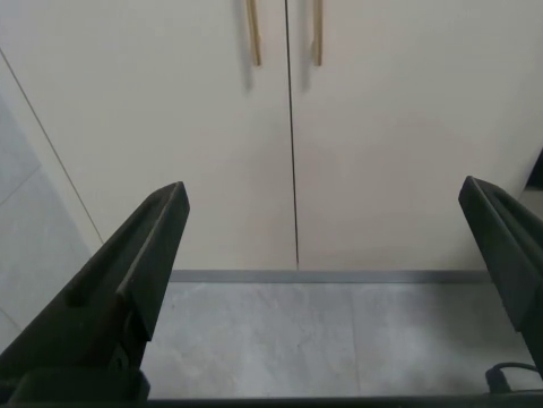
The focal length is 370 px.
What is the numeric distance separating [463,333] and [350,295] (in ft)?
0.84

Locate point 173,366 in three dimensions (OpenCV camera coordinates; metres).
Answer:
(-0.201, 0.335, 0.753)

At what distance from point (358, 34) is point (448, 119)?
0.627ft

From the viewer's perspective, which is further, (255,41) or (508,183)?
(508,183)

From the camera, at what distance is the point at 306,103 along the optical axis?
0.54 meters

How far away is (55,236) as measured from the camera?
2.241 feet

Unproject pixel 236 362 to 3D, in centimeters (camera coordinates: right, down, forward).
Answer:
(-7.1, 32.7, 74.9)

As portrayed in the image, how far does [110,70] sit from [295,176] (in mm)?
319

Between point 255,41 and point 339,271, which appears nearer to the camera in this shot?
point 255,41

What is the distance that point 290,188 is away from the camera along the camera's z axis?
0.64m

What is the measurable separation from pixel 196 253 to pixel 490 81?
60.7 cm

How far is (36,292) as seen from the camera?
641 millimetres

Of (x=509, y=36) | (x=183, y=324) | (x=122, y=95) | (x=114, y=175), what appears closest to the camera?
(x=509, y=36)

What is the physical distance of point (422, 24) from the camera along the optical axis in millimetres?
451

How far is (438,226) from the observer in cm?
66.8

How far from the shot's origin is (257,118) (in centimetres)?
56.1

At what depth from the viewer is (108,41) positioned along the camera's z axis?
0.51 meters

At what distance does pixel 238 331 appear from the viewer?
2.620 ft

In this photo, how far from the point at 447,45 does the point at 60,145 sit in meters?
0.61

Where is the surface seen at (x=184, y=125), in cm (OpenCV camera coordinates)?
(-13.4, -12.2, 57.8)

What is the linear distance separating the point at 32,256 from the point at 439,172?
2.302 feet

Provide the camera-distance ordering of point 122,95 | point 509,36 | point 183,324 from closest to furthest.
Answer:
point 509,36
point 122,95
point 183,324

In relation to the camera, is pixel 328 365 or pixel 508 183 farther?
pixel 328 365
